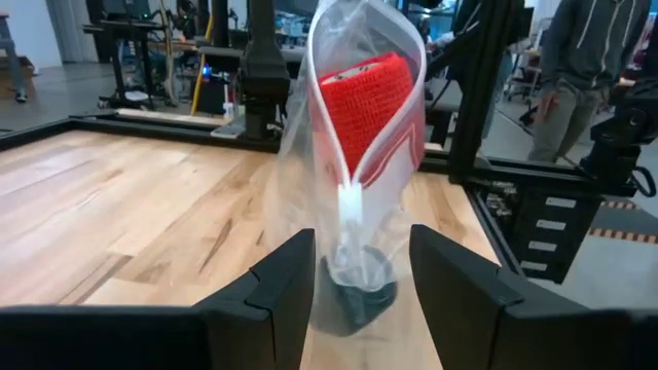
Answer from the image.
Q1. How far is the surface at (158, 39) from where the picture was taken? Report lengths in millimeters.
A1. 3962 mm

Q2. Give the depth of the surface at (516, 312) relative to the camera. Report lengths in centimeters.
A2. 5.6 cm

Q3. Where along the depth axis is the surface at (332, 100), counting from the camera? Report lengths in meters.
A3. 0.134 m

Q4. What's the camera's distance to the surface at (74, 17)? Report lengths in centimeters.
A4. 472.8 cm

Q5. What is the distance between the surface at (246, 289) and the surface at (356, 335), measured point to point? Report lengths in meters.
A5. 0.220 m

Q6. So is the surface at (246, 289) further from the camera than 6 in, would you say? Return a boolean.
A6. False

